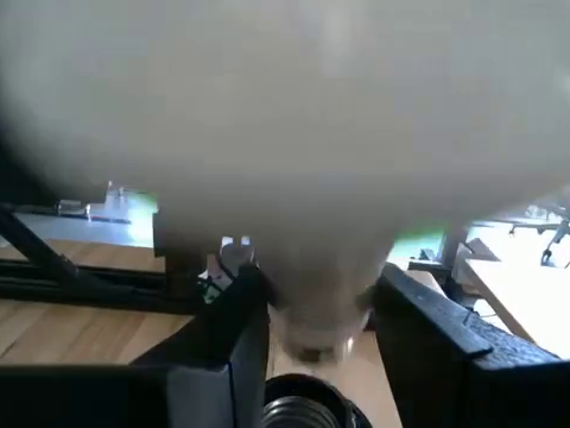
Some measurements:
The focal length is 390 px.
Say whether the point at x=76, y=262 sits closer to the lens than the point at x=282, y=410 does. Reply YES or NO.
NO
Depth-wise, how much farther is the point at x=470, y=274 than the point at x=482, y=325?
27.5 inches
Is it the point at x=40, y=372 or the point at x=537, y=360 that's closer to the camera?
The point at x=40, y=372
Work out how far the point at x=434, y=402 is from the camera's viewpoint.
2.7 inches
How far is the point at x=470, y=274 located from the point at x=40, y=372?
33.0 inches
